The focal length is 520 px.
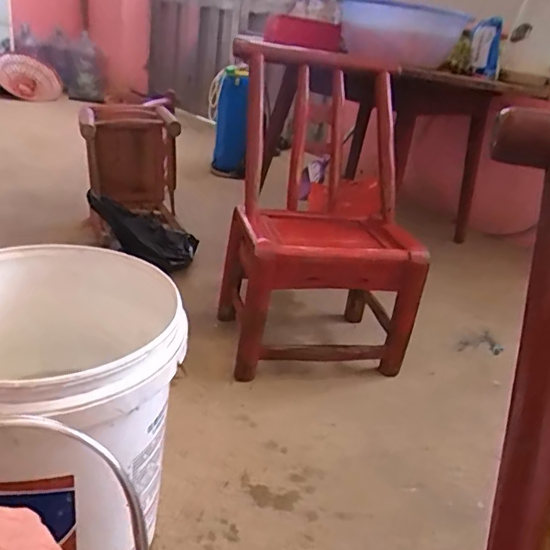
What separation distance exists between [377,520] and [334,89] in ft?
3.123

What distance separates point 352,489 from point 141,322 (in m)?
0.460

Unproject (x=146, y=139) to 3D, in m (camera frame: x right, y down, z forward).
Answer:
(-0.436, -0.459, 1.753)

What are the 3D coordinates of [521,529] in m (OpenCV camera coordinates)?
(0.137, 0.142, 0.287)

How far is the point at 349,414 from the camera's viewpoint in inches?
40.40

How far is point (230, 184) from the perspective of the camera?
2303 mm

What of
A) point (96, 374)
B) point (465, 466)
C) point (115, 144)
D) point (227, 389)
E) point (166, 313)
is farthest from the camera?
point (115, 144)

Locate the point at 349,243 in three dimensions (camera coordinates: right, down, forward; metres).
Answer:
(0.153, -0.065, 1.065)

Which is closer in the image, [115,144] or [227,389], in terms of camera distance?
[227,389]

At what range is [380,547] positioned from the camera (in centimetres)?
77.0

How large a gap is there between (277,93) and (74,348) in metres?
1.586

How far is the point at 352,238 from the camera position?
1.108m

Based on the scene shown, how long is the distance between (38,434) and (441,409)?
0.868 meters

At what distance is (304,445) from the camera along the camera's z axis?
94.7 cm

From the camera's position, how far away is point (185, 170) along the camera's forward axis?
7.589 ft

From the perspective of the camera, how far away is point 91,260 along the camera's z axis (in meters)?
0.726

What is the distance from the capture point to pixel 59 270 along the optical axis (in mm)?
736

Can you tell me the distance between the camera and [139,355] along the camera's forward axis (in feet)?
1.691

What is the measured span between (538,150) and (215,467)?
733mm

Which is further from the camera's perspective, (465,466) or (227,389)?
(227,389)

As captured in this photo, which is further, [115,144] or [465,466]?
[115,144]

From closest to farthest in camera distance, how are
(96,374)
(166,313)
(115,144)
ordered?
(96,374), (166,313), (115,144)

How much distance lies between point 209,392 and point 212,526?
30.3 centimetres
